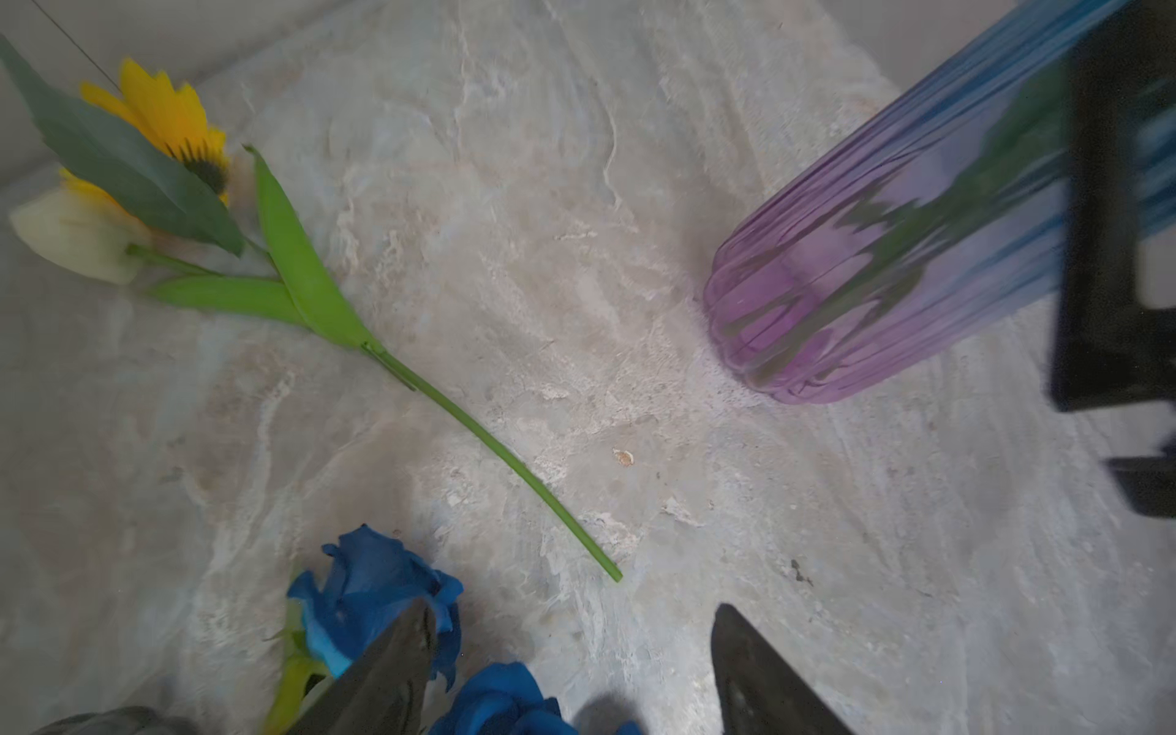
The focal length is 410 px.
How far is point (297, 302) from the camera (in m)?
0.205
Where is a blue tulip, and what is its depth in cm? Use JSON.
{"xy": [377, 590], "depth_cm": 15.5}
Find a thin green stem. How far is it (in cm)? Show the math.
Pixel: (394, 365)
Opposite edges: (376, 344), (616, 565)
Size in pixels = sqrt((616 - 376)**2 + (565 - 344)**2) = 326 px
Actual size ~ 16.5 cm
Distance = focal length * actual size / size in pixels = 410 * 16.5 / 326 = 20.8 cm
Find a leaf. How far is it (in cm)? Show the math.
Pixel: (255, 297)
Opposite edges: (162, 283), (294, 304)
Size in pixels = sqrt((294 - 162)**2 + (304 - 283)**2) = 134 px
Actual size ~ 6.5 cm
Distance = focal length * actual size / size in pixels = 410 * 6.5 / 134 = 19.9 cm
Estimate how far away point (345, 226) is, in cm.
22.6
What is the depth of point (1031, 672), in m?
0.237
